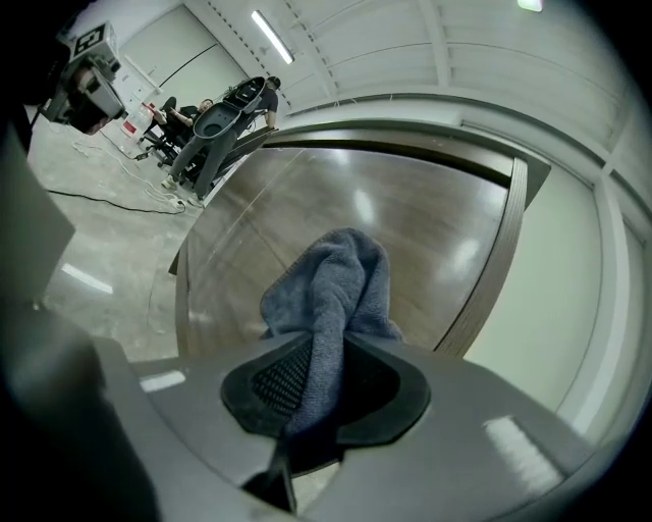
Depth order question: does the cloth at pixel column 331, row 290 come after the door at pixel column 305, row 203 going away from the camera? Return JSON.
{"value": false}
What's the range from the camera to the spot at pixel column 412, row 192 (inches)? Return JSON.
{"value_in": 5.3}
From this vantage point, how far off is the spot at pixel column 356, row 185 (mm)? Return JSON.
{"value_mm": 172}
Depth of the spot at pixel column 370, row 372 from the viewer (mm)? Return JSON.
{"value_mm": 72}
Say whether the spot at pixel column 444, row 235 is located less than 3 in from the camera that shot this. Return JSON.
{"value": false}
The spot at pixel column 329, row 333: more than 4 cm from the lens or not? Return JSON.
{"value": true}
